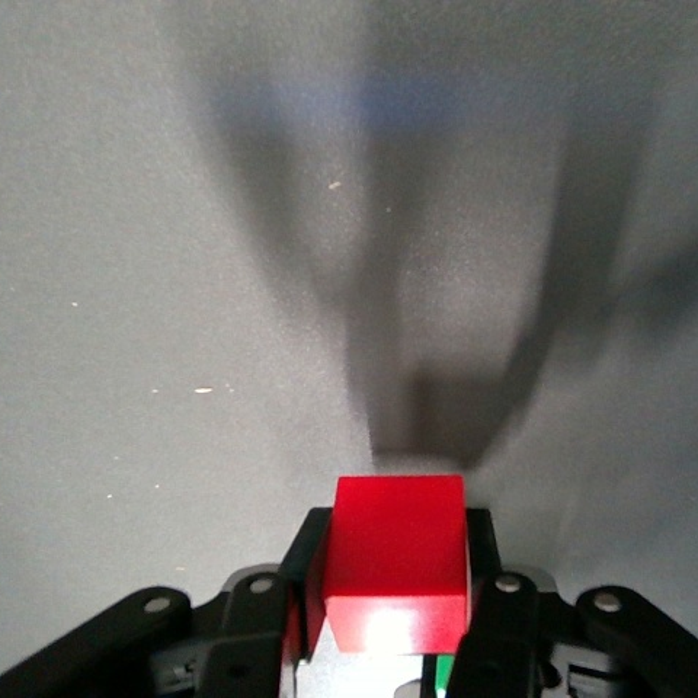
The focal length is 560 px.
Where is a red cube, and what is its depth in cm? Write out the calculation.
Position in the image: (396, 578)
Edge pixels: (396, 477), (396, 653)
Size in pixels = 653 - 477 = 176 px
Actual size: about 4.4 cm
Distance from the camera = focal length * actual size / size in pixels = 560 * 4.4 / 176 = 14.0 cm
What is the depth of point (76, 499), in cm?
20.2
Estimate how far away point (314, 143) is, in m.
0.116
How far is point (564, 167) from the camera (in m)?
0.117
